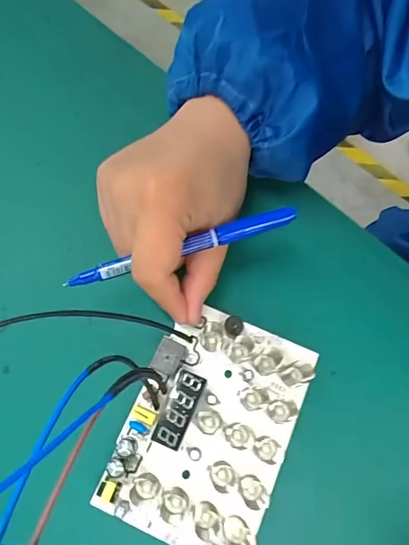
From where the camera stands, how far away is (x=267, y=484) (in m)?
0.216

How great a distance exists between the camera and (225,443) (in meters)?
0.226

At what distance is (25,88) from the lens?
1.309 feet

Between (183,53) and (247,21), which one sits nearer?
(247,21)

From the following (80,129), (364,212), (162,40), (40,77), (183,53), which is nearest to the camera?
(183,53)

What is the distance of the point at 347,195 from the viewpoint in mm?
1173

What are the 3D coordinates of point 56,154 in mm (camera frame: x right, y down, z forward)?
(-164, -130, 451)

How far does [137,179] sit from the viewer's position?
207 millimetres

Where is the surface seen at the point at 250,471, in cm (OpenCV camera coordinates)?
(2.6, 11.0, 22.0)

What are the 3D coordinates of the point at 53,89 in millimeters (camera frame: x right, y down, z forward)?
(-146, -177, 397)

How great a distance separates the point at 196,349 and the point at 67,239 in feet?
1.056

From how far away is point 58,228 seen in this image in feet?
1.626

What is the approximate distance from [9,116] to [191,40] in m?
0.260

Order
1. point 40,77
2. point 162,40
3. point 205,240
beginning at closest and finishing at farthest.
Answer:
point 205,240 → point 40,77 → point 162,40

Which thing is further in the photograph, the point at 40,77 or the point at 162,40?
the point at 162,40

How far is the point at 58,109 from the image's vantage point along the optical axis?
413 millimetres

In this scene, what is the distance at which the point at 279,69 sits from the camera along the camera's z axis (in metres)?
0.229

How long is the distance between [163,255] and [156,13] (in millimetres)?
1442

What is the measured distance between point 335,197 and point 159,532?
1.110 meters

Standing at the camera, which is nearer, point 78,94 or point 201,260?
point 201,260

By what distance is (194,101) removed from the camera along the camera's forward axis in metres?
0.251

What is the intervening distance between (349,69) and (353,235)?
11.4cm

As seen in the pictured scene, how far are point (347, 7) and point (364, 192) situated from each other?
3.187 ft
